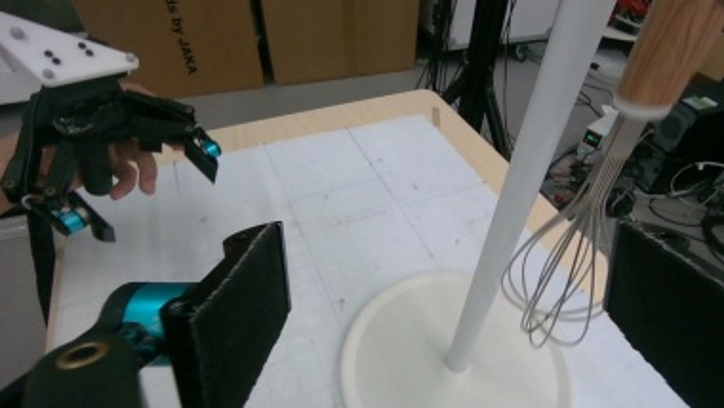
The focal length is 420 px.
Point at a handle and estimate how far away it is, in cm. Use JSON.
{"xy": [684, 23], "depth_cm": 11.5}
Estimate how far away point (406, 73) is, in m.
2.242
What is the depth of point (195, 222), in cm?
49.6
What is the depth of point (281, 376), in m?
0.368
